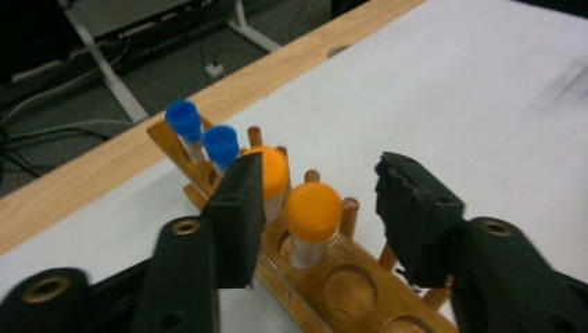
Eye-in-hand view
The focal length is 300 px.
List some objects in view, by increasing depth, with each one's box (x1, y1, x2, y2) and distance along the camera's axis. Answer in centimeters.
- orange capped tube: [284, 182, 343, 268], 10.8 cm
- orange capped tube: [244, 146, 288, 223], 12.3 cm
- wooden test tube rack: [147, 121, 458, 333], 13.0 cm
- blue capped tube: [202, 125, 240, 179], 13.9 cm
- blue capped tube: [165, 100, 207, 162], 15.4 cm

